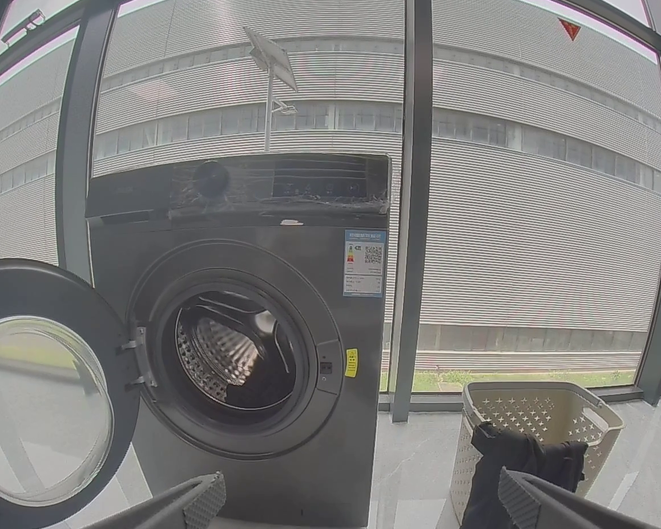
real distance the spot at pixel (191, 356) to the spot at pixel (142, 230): 28.1 centimeters
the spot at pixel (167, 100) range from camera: 115.9 centimeters
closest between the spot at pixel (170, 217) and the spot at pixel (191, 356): the spot at pixel (170, 217)
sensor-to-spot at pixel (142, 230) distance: 51.3 centimeters
